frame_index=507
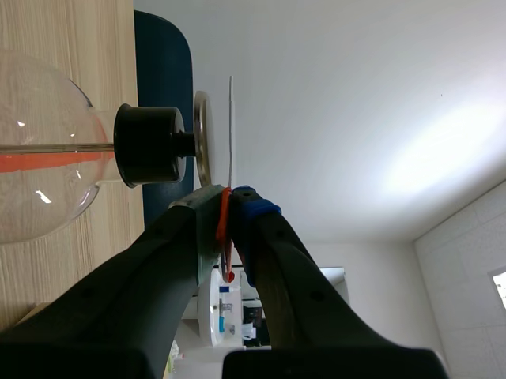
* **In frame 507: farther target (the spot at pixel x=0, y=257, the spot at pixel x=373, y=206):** the spot at pixel x=373, y=206
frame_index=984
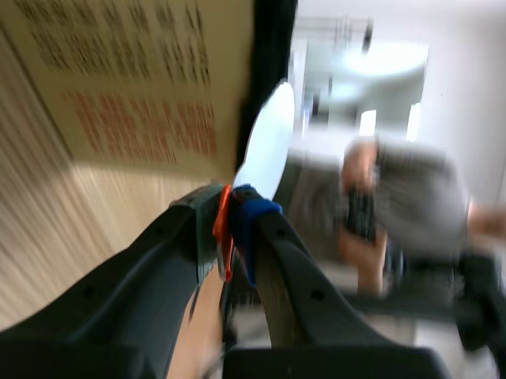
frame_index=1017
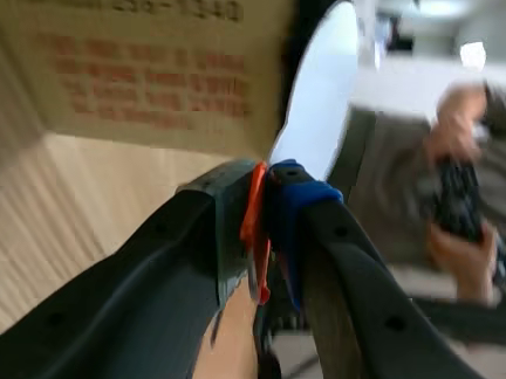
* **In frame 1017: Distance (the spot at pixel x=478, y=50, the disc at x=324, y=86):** 8.9 feet
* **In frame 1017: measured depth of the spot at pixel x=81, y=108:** 0.6 feet
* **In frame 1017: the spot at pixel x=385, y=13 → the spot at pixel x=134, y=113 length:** 9.0 feet
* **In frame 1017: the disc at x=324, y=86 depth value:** 0.5 feet
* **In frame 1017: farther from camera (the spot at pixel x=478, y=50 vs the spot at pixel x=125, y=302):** the spot at pixel x=478, y=50
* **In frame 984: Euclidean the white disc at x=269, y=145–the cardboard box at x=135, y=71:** 0.2 feet
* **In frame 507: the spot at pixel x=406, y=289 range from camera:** 8.5 feet
